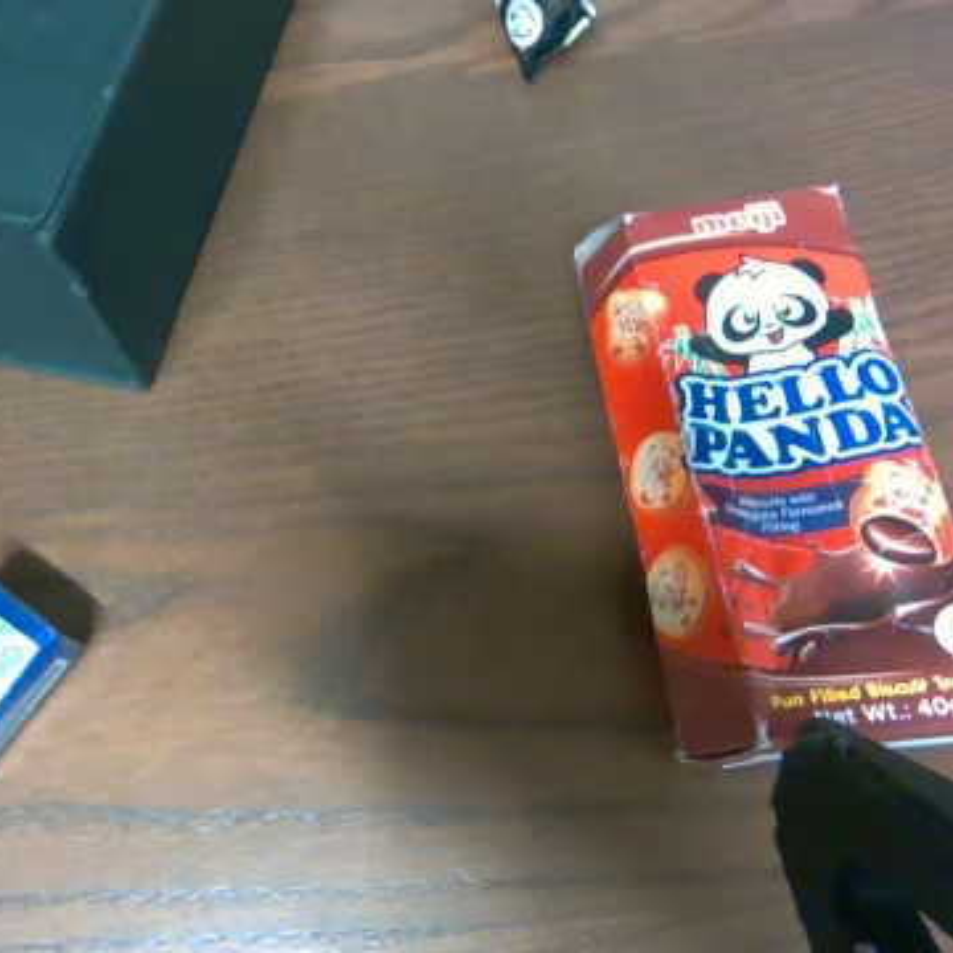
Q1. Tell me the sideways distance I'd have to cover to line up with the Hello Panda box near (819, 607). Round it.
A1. Right: 0.10 meters

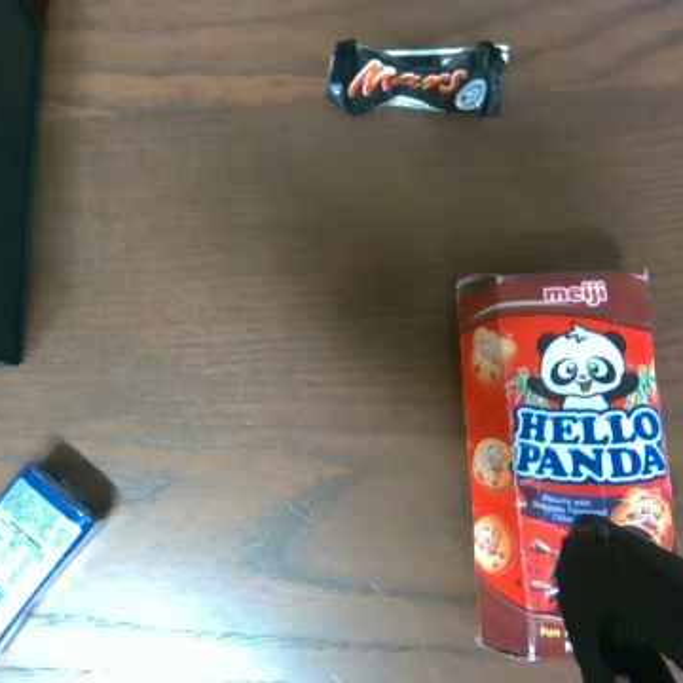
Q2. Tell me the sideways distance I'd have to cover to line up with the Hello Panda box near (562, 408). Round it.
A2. Right: 0.11 meters

